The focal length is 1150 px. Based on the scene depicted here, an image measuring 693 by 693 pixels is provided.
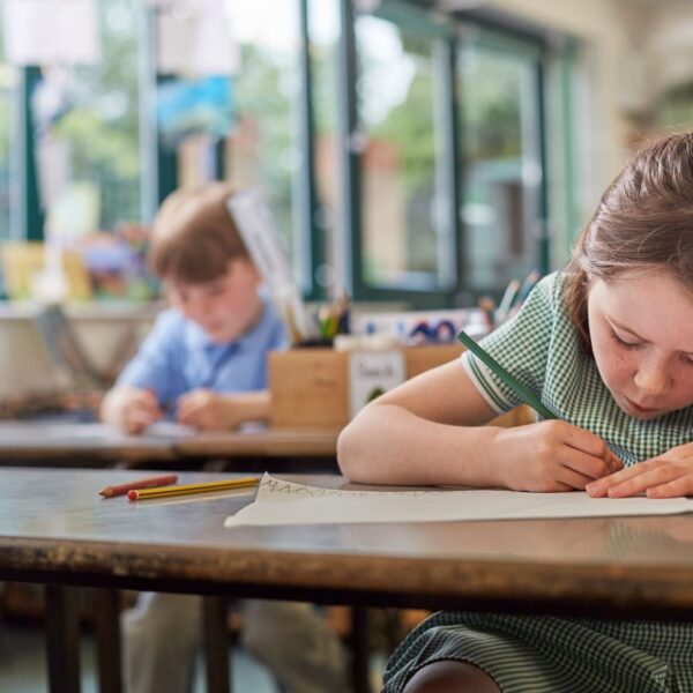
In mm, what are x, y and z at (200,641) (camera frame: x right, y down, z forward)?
(-269, 543, 2113)

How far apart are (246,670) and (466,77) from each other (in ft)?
12.5

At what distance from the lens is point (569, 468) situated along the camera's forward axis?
1.01 meters

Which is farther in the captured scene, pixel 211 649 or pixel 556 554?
pixel 211 649

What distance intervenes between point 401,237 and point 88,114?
1.98 m

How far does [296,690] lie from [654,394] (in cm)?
127

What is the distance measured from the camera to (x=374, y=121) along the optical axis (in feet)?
17.2

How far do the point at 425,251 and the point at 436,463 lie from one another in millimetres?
4747

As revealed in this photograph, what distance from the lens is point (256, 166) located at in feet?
15.3

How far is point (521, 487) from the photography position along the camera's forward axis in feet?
3.36

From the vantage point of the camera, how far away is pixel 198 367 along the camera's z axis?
2.64m

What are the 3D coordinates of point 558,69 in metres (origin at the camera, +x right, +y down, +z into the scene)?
(1.25, -1.63, 6.78)

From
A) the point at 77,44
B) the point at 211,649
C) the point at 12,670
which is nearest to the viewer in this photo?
the point at 211,649

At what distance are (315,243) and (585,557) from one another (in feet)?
14.1

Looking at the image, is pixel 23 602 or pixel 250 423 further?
pixel 23 602

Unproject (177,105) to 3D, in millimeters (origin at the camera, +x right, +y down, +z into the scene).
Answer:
(-617, -878, 4184)

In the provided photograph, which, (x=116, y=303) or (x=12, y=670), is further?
(x=116, y=303)

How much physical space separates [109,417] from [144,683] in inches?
22.4

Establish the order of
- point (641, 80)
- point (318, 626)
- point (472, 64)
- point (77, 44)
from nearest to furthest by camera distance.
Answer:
point (318, 626), point (77, 44), point (472, 64), point (641, 80)

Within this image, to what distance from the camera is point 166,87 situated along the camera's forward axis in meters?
4.16

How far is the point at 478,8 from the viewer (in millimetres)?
5961

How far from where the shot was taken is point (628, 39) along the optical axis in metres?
7.30

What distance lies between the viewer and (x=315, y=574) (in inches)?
28.4
